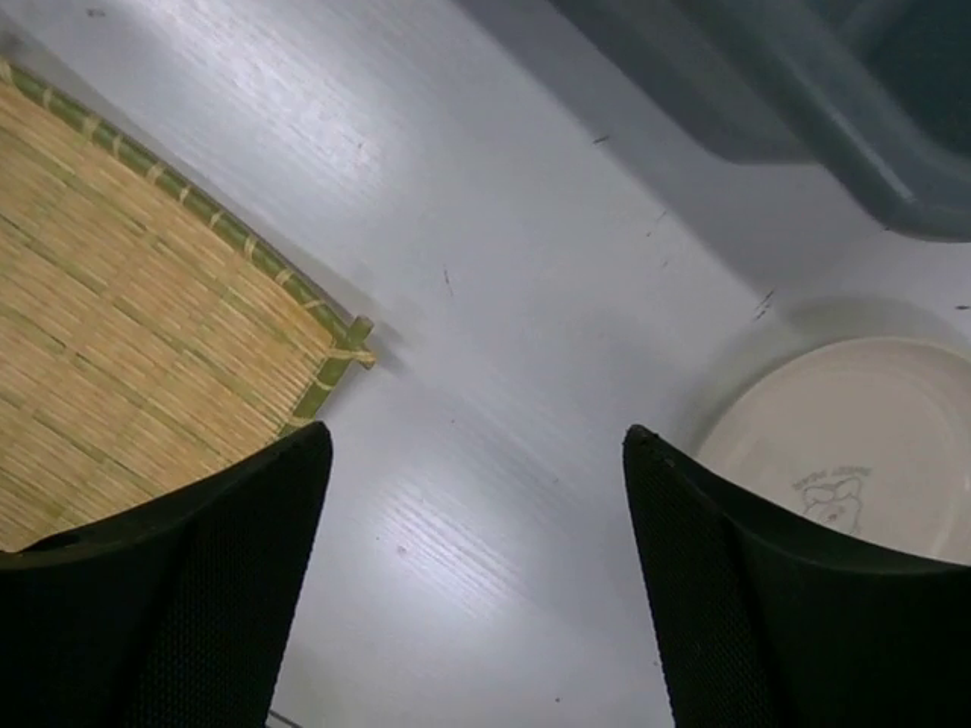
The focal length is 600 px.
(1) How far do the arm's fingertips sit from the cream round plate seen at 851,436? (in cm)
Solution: approximately 25.4 centimetres
